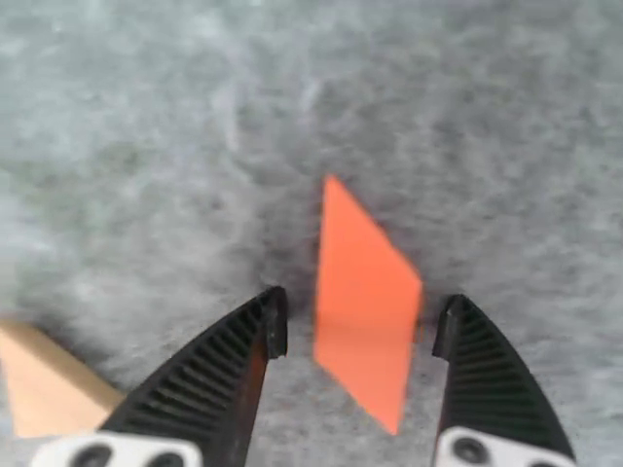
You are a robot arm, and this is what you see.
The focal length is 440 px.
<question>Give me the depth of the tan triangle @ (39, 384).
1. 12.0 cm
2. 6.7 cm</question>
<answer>1. 12.0 cm</answer>
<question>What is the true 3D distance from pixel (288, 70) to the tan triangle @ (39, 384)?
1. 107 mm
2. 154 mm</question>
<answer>1. 107 mm</answer>
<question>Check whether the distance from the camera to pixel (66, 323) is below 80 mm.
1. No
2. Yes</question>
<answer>1. No</answer>
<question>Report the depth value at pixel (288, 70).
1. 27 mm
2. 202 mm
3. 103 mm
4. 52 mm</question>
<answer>3. 103 mm</answer>
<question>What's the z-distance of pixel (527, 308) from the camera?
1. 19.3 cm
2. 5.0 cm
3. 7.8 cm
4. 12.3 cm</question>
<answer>4. 12.3 cm</answer>
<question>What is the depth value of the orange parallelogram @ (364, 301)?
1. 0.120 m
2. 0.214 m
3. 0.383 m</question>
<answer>1. 0.120 m</answer>
